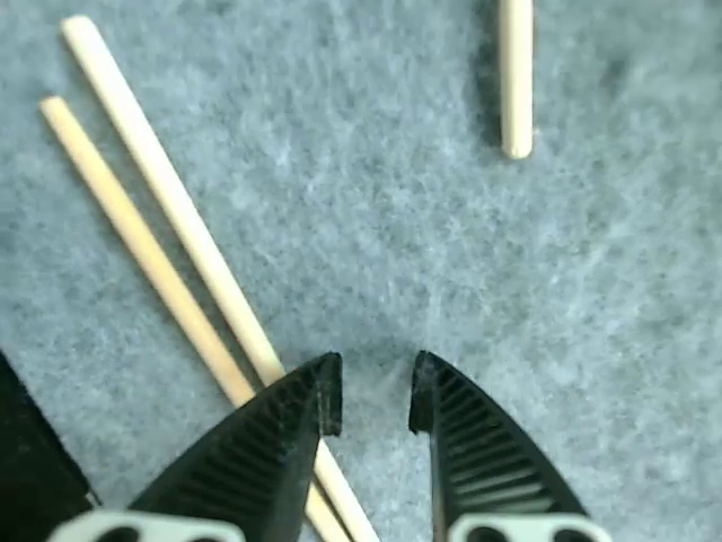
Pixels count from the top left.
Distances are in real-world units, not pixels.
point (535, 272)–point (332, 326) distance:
5 cm
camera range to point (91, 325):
12 cm
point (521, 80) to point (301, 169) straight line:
5 cm
